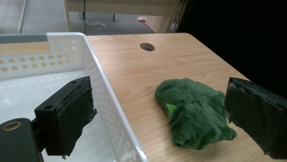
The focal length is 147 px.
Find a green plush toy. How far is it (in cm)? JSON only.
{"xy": [197, 115], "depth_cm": 23.3}
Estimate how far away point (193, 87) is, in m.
0.278
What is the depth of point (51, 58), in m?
0.287
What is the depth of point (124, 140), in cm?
17.3
